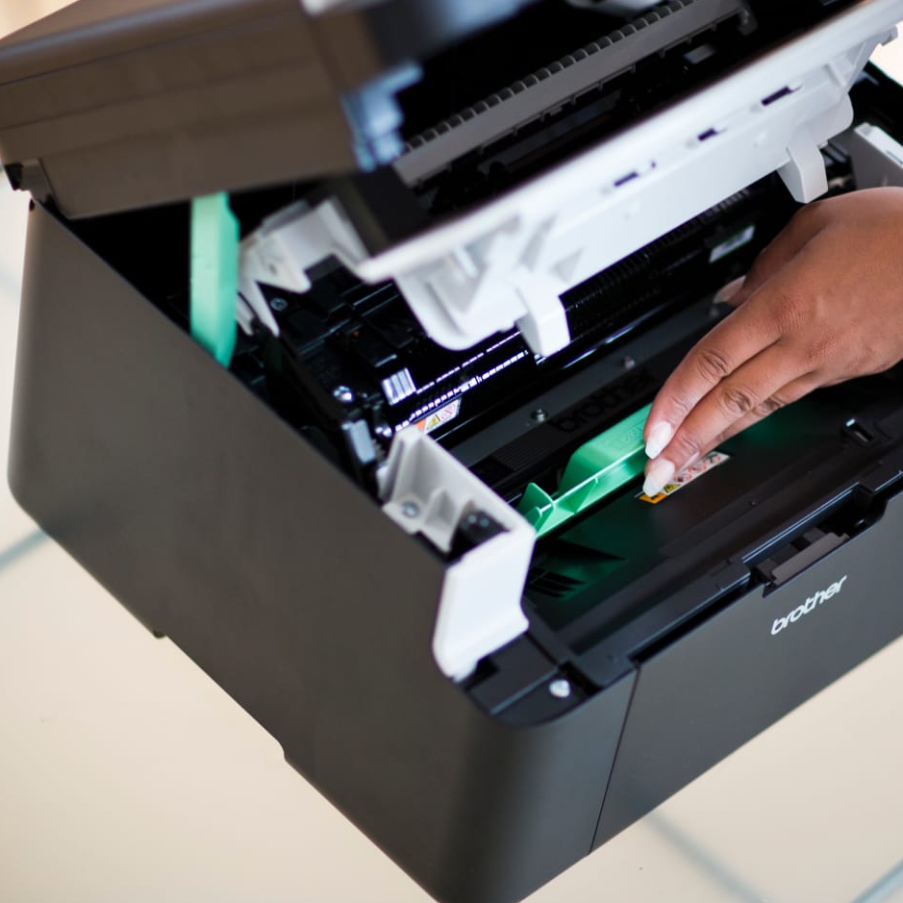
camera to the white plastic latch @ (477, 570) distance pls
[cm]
The white plastic latch @ (477, 570) sits about 107.8 centimetres away.

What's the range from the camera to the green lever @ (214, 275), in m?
1.130 metres or so.

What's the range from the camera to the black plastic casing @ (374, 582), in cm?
The camera is 112.4 centimetres from the black plastic casing @ (374, 582).

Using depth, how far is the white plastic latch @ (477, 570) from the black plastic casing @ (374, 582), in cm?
roughly 6.6 centimetres

